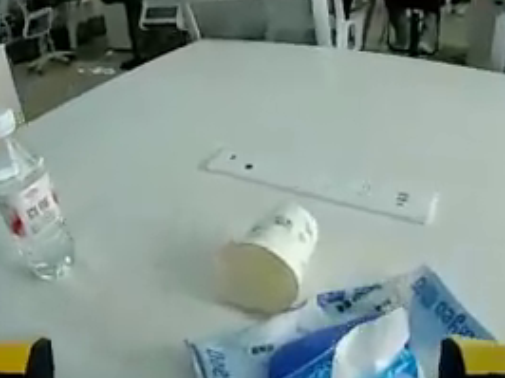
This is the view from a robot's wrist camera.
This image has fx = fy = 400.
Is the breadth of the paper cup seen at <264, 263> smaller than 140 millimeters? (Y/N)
Y
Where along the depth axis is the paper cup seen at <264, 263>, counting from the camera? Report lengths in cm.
30.7 centimeters
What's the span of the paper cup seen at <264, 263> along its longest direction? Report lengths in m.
0.097 meters
